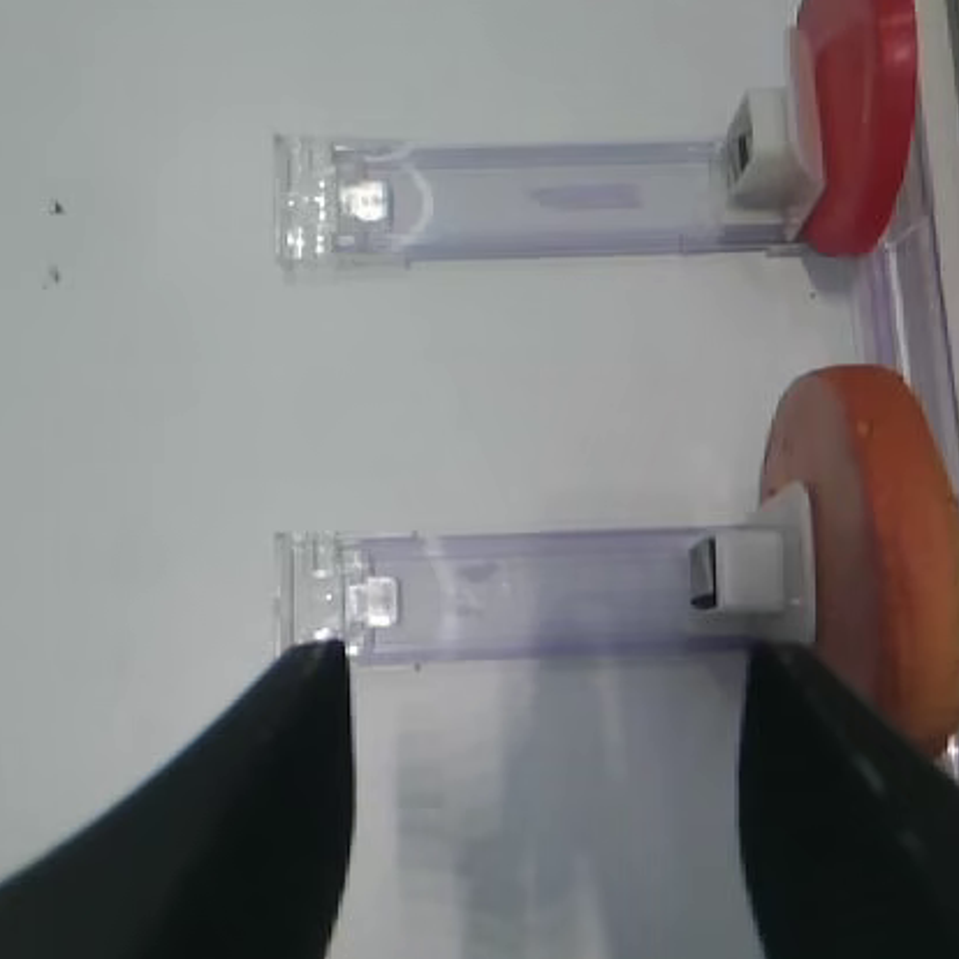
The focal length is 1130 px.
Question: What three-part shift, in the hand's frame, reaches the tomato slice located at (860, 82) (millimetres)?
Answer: Right: 74 millimeters / up: 48 millimeters / forward: 172 millimeters

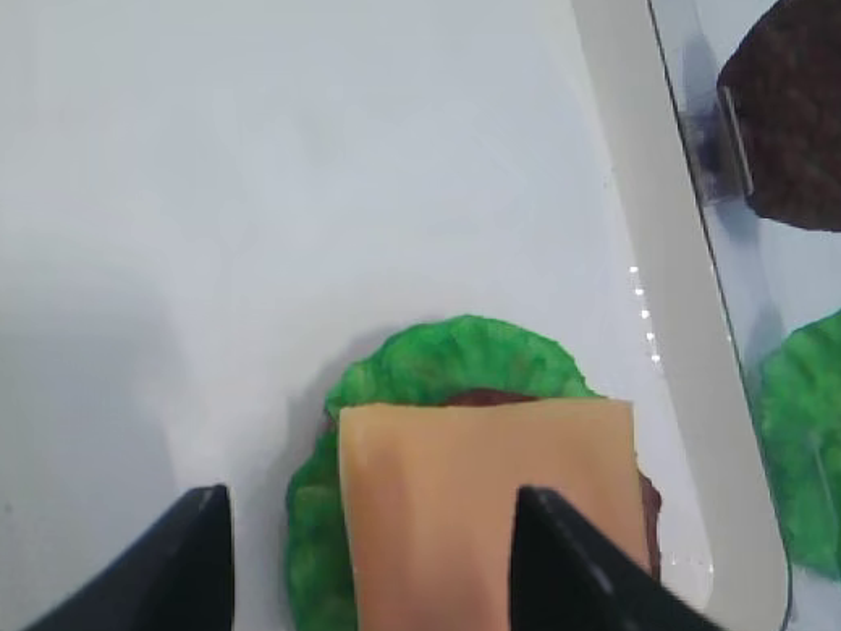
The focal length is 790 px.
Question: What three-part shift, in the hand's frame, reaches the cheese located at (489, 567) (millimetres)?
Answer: Right: 27 millimeters / down: 46 millimeters / forward: 48 millimeters

